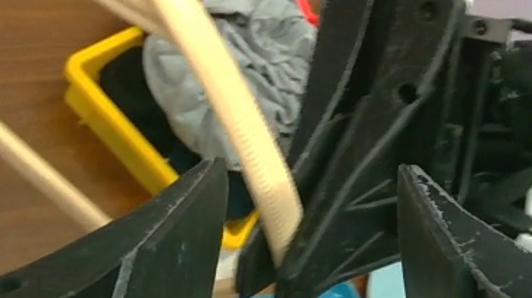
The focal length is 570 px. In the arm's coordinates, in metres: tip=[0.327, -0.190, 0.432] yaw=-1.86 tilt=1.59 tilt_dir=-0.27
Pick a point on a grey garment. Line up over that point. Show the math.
Grey garment: at (263, 25)
Where the gripper would land: (280, 197)
Error right in the picture ≈ 0.096 m, after correcting for the viewing angle (in raw pixels, the point is left of the landing spot)
Error up in the picture ≈ 0.346 m
Picture right, in the arm's axes = (cos(yaw), sin(yaw)) = (cos(-1.86), sin(-1.86)) = (-0.285, -0.958)
Picture up, in the arm's axes = (-sin(yaw), cos(yaw)) = (0.958, -0.285)
Move = error right · picture right + error up · picture up = 0.096 · (-0.285, -0.958) + 0.346 · (0.958, -0.285) = (0.304, -0.191) m
New position = tip + move = (0.327, -0.190) + (0.304, -0.191) = (0.631, -0.381) m
Length of the move = √(0.304² + (-0.191)²) = 0.359 m
Already lined up (within 0.02 m)? 0.359 ≥ 0.02, so no
